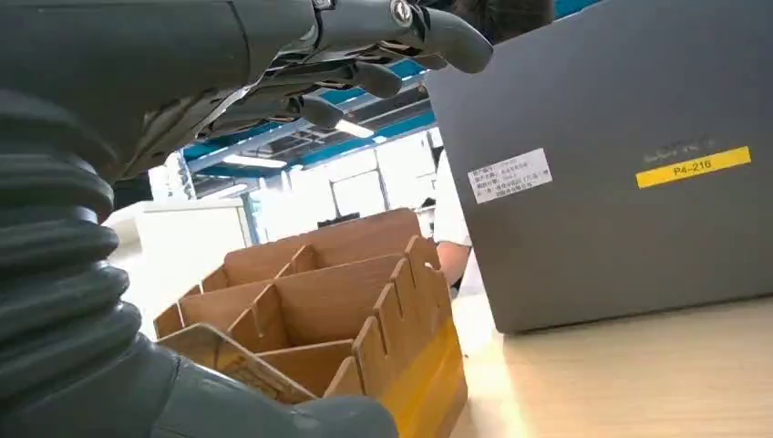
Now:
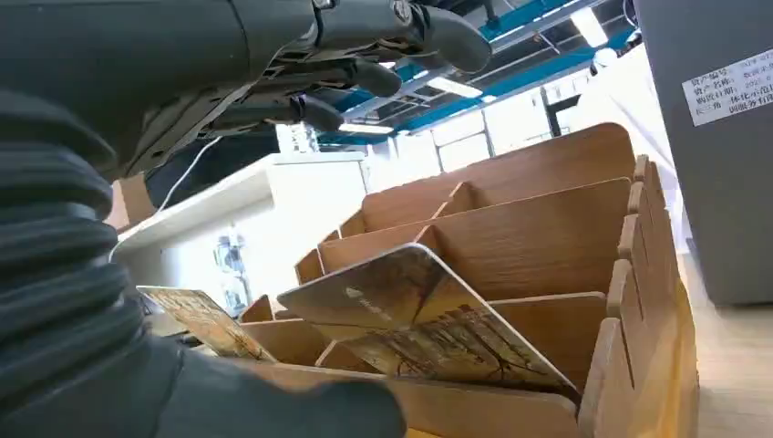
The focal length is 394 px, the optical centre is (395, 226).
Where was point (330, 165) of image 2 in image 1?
[204, 212]
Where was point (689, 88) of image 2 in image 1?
[472, 177]
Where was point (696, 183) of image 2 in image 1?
[482, 244]
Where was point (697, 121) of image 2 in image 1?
[478, 200]
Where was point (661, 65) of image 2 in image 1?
[455, 155]
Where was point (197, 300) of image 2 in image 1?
hidden
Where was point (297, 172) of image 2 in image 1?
[168, 219]
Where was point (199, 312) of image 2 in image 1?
hidden
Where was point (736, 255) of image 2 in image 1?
[511, 296]
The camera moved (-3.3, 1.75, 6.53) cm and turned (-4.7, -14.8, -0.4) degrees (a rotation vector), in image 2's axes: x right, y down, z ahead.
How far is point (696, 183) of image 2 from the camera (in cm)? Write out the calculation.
In image 1: (482, 244)
Lens distortion: small
Without the rotation = (482, 244) rotated by (4.7, 14.8, 0.4) degrees = (598, 213)
Disparity in x = 598 - 696 = -98 px
Pixels from centre = 598 - 395 = 203 px
Depth = (focal length · move right - pixels from centre · move ahead) / disparity = (394 · (-3.3) - 203 · 6.53) / (-98) = (-1300.2 - 1325.59) / (-98) = -2625.79 / (-98) = 26.8 cm
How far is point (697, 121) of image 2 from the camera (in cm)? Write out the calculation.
In image 1: (478, 200)
Lens distortion: small
Without the rotation = (478, 200) rotated by (4.7, 14.8, 0.4) degrees = (595, 164)
Disparity in x = 595 - 697 = -102 px
Pixels from centre = 595 - 395 = 200 px
Depth = (focal length · move right - pixels from centre · move ahead) / disparity = (394 · (-3.3) - 200 · 6.53) / (-102) = (-1300.2 - 1306) / (-102) = -2606.2 / (-102) = 25.6 cm
